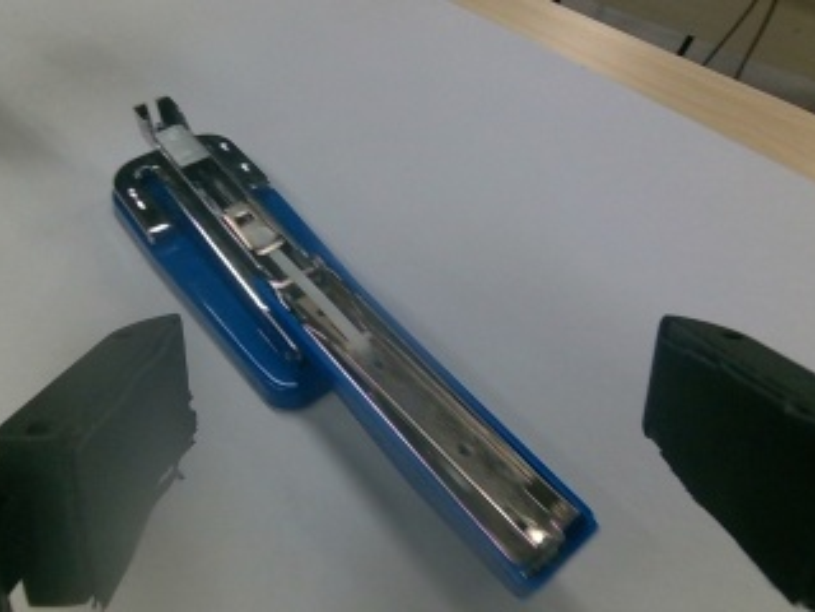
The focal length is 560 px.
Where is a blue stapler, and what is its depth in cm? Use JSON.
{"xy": [311, 337], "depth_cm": 16.0}
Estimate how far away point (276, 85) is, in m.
0.298
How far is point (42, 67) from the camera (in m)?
0.305
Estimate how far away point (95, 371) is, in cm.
7.6
